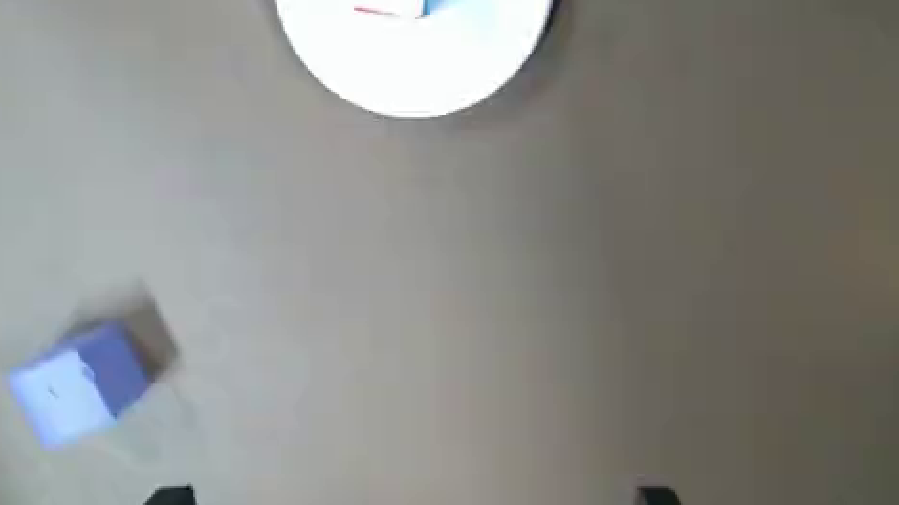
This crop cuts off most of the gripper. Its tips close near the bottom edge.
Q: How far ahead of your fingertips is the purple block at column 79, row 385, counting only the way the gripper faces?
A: 352 mm
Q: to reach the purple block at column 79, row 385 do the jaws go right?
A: no
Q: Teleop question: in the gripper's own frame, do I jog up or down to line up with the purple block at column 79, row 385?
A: down
